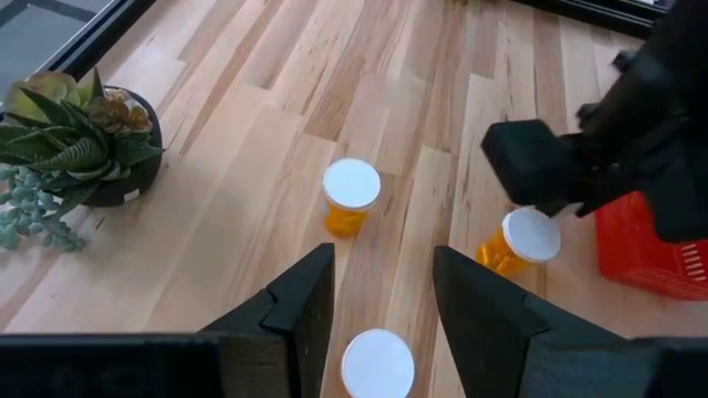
<question>dist the point at column 639, row 51 to the point at column 464, row 127, in cm? Roughly is fine.</question>
<answer>21 cm</answer>
<question>dist the point at column 254, row 81 to the point at column 518, row 77, in cm? Roughly is fine.</question>
<answer>34 cm</answer>
<question>dist the point at column 415, row 302 to the point at column 80, row 283, in cm? Roughly is fine.</question>
<answer>27 cm</answer>
<question>depth from camera for the point at column 254, row 81
In cm, please. Roughly is fine.</question>
<answer>40 cm</answer>
<question>For this image, determine the depth of the point at column 518, row 77. In cm, please. Roughly is fine.</question>
<answer>48 cm</answer>
<question>Is the point at column 253, row 286 less than 20 cm from the camera? True or false?</question>
<answer>false</answer>
<question>How far does the point at column 639, row 51 lie from the point of view of this shot, in cm? Roughly is fine.</question>
<answer>21 cm</answer>
<question>Is the point at column 464, row 127 or the point at column 80, row 283 the nearer one?</question>
<answer>the point at column 80, row 283</answer>
